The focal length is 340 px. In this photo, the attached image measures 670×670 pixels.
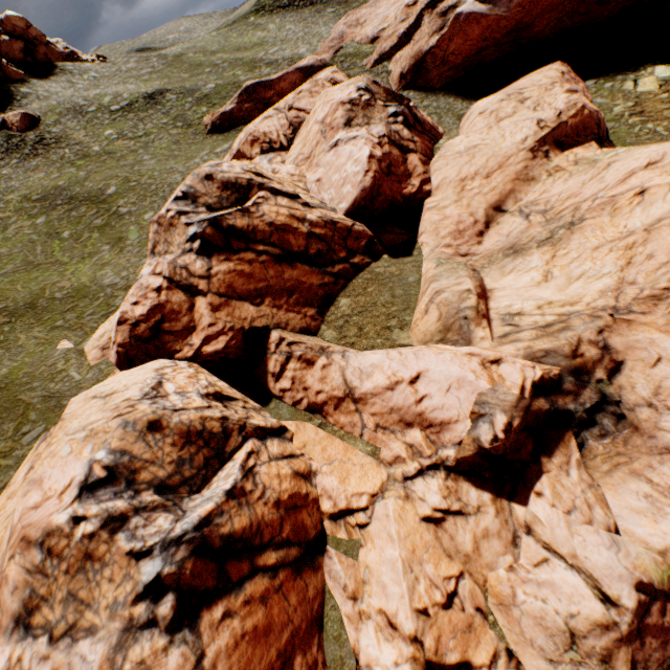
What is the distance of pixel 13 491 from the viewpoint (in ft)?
51.2

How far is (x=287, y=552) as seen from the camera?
1224cm

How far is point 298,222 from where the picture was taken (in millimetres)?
21109

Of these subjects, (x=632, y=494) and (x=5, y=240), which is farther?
(x=5, y=240)

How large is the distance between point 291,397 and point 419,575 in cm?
943

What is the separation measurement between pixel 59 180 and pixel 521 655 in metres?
51.6

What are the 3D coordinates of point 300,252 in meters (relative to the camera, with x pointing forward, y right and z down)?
(20.61, -2.09, -5.06)

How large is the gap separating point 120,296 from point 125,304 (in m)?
8.29

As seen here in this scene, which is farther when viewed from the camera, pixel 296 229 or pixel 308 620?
pixel 296 229

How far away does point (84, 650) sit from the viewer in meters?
8.77

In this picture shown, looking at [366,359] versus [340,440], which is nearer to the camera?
[340,440]

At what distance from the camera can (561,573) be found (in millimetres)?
11180

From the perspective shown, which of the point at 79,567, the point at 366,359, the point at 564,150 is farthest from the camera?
the point at 564,150

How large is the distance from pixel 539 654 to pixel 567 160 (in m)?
25.6

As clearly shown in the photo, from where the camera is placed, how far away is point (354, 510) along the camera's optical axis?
1403cm

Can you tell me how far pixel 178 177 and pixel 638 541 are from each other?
1583 inches

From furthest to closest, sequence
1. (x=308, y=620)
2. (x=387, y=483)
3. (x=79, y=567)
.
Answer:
(x=387, y=483) > (x=308, y=620) > (x=79, y=567)

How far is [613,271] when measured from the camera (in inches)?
599

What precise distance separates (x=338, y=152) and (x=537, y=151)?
13.7m

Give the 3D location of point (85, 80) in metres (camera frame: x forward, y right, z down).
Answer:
(50.75, -37.82, -38.62)

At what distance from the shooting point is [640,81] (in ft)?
94.3

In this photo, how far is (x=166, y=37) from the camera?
74.6m

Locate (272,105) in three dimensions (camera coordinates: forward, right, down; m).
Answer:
(39.84, -7.41, -27.33)
